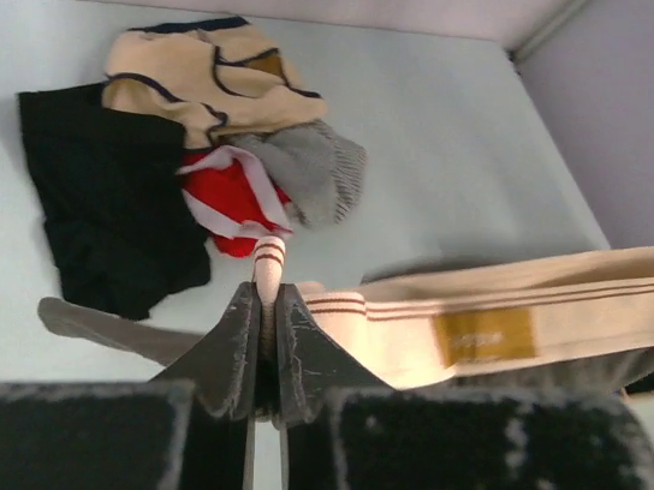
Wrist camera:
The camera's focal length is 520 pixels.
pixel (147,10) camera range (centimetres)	58
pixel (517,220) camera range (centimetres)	75
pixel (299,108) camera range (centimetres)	58
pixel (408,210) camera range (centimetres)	66
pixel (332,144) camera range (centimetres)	55
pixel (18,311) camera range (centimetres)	39
